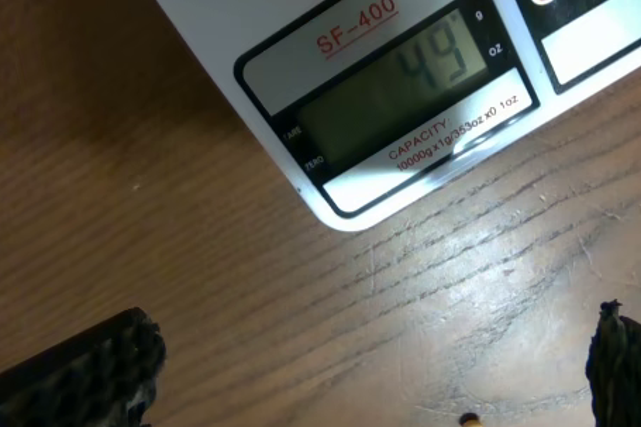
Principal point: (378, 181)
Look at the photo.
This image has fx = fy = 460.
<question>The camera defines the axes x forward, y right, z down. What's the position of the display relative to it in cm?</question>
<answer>(12.6, 1.0, -2.9)</answer>
